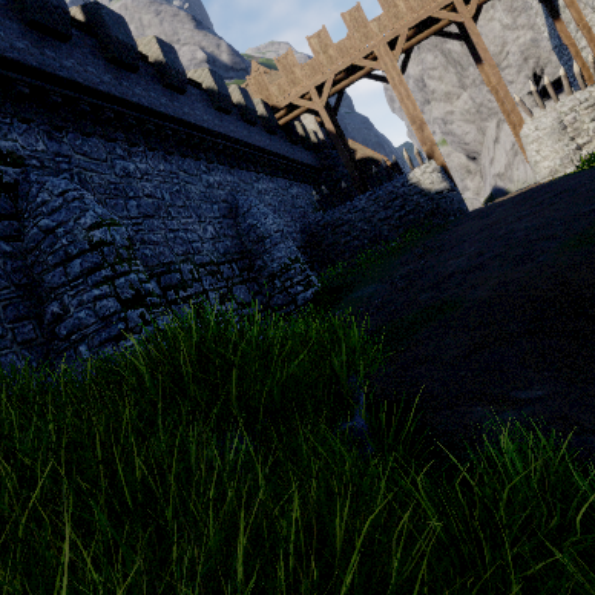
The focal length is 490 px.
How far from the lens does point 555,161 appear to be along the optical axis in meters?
22.7

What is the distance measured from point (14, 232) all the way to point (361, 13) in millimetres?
22422

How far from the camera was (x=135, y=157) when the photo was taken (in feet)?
46.4

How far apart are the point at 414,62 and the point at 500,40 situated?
1137 inches

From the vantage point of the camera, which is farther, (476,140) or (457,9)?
(476,140)

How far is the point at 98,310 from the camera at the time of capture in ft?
29.4

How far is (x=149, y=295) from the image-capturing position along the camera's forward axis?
388 inches

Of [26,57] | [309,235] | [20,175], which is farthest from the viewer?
[309,235]

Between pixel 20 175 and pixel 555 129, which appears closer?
pixel 20 175

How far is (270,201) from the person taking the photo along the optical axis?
77.6ft

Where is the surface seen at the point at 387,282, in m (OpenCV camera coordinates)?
(2.63, -0.50, 15.11)

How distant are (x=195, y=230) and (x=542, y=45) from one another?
45.1 m

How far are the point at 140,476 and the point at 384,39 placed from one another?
87.9ft

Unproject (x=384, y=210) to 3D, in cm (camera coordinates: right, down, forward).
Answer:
(427, -447, 2509)

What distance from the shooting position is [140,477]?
2.49m

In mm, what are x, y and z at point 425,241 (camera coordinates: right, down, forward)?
(4878, -2252, 19515)

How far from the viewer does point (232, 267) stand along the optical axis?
56.1ft

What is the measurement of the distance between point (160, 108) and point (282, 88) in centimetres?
1262

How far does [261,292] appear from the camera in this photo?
60.7ft

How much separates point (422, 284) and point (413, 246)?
25.0 ft

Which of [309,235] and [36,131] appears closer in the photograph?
[36,131]

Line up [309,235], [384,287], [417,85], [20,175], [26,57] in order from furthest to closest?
[417,85] > [309,235] > [384,287] > [26,57] > [20,175]

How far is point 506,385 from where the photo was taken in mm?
6403
